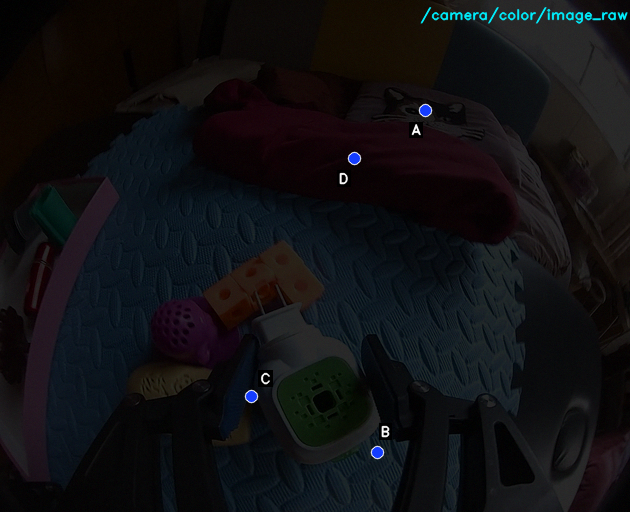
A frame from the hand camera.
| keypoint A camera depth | 16.1 in. |
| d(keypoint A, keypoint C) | 23.8 in. |
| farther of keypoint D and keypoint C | Keypoint D. |
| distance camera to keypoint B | 4.6 in. |
